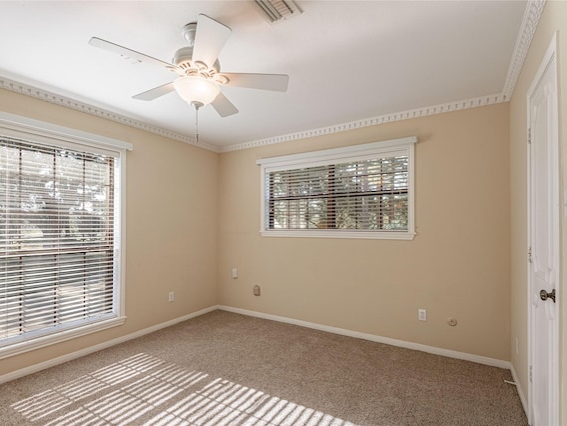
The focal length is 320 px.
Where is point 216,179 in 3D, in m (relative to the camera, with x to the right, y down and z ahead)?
(-1.02, -0.50, 4.70)

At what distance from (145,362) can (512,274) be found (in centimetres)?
337

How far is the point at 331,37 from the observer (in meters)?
1.98

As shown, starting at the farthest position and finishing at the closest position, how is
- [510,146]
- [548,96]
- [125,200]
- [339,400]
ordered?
[125,200]
[510,146]
[339,400]
[548,96]

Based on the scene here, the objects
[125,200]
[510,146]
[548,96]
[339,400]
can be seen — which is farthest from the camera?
[125,200]

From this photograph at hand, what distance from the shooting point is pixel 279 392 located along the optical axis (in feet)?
7.94

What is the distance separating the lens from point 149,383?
251 centimetres

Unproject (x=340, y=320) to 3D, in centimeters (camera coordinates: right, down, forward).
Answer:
(66, 125, 371)

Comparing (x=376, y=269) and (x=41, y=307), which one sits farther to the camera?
(x=376, y=269)

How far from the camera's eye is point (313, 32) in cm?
193

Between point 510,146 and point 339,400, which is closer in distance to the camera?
point 339,400

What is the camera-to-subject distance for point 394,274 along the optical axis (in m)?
3.41

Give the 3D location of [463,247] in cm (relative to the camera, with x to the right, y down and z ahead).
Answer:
(171, 33, 308)

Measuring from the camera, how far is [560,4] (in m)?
1.39

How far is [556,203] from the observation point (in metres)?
1.48

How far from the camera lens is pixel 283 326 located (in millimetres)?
3937

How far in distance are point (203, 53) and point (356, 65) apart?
122cm

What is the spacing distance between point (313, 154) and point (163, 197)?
194 centimetres

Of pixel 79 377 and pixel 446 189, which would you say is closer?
pixel 79 377

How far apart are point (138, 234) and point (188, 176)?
1.06 meters

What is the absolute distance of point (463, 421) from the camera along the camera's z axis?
2108mm

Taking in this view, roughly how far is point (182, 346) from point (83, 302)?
1.08 m

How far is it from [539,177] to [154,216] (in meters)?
3.56
